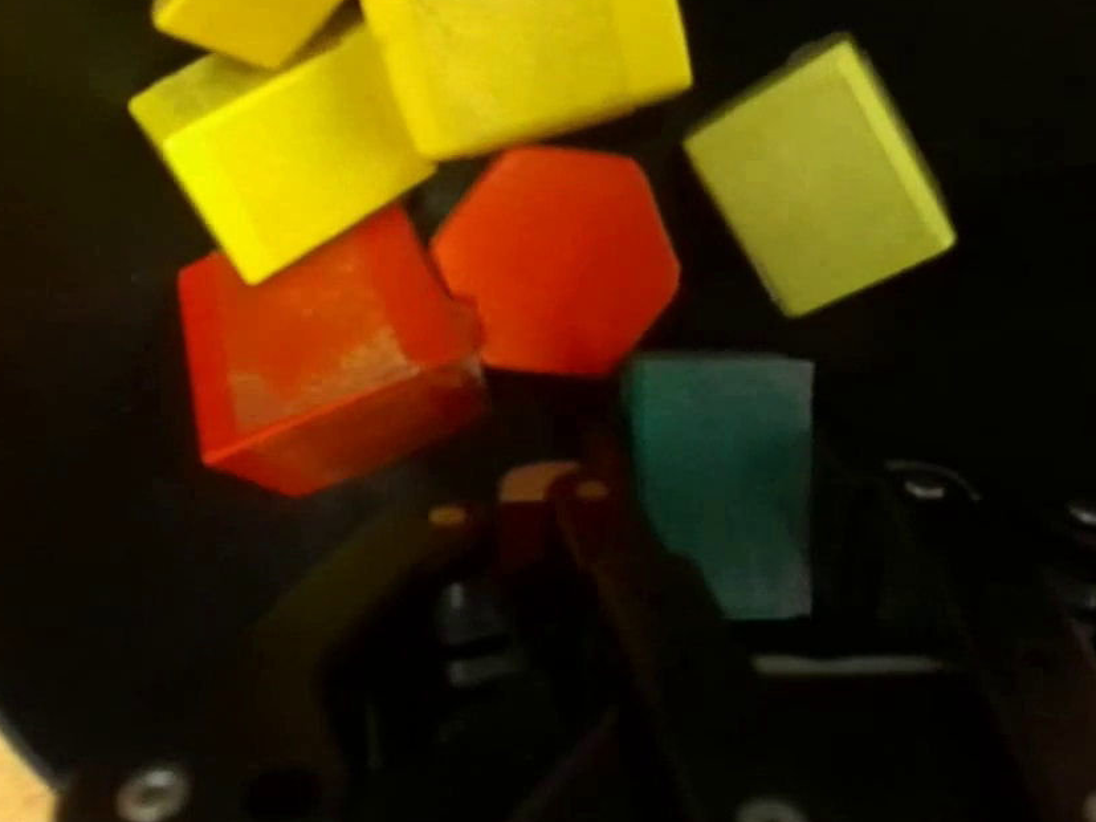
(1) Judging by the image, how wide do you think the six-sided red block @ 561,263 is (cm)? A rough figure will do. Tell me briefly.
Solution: Roughly 3cm.
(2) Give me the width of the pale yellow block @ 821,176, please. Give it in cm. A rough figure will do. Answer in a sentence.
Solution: It's about 3cm across.
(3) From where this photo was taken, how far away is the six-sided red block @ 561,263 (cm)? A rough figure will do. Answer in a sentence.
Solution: The six-sided red block @ 561,263 sits about 14cm away.
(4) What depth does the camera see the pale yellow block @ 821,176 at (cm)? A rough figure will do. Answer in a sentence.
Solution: It's about 14cm away.
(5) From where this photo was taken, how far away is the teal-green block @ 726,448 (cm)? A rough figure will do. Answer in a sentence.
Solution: The camera is 14cm from the teal-green block @ 726,448.
